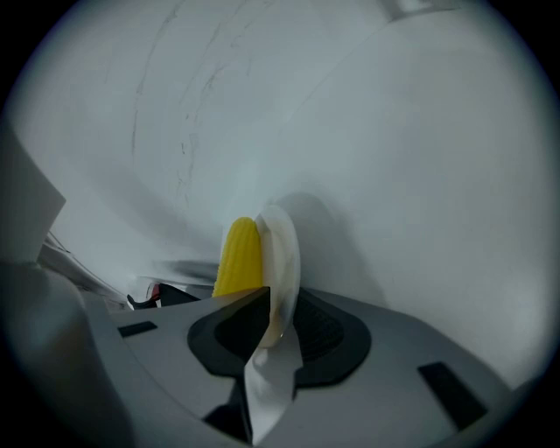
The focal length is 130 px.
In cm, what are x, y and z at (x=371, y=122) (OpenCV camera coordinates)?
(7.6, -8.4, 8.4)

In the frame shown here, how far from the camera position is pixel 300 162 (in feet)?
0.516

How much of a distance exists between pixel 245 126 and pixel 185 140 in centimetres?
13.9

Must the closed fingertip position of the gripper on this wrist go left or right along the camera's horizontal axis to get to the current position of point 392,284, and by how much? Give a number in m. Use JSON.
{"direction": "right", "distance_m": 0.067}

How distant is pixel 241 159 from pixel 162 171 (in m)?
0.214

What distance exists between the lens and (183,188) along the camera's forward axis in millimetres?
316

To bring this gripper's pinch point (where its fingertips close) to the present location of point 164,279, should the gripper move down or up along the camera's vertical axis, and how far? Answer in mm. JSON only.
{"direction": "down", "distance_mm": 413}

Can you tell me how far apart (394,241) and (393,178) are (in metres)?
0.039

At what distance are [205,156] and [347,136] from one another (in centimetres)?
30.2

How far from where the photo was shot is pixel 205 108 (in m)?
0.191

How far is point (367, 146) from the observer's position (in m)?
0.085

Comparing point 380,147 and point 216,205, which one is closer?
point 380,147

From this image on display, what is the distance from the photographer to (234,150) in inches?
10.75

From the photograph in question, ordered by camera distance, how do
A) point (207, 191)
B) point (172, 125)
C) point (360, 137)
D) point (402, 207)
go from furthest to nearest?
point (207, 191)
point (172, 125)
point (360, 137)
point (402, 207)

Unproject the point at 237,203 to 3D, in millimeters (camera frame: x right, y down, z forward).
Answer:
(-119, -50, 343)

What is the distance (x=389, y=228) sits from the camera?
64 mm

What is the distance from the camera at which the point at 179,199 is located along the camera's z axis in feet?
1.110

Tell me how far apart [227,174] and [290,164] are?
213 millimetres

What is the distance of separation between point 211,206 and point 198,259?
0.420 m

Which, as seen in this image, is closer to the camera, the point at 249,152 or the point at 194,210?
the point at 249,152

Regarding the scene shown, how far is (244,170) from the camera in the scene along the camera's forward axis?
31.8 cm

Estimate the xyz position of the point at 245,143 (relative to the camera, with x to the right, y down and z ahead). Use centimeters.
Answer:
(-8.2, -17.6, 26.8)

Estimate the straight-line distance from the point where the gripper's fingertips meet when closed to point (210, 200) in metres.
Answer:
0.356

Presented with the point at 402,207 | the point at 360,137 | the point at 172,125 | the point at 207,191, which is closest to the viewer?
the point at 402,207

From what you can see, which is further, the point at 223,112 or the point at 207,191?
the point at 207,191

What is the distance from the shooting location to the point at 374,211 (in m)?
0.074

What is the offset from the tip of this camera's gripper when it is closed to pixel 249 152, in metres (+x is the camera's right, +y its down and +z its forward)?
(-0.069, -0.216, 0.179)
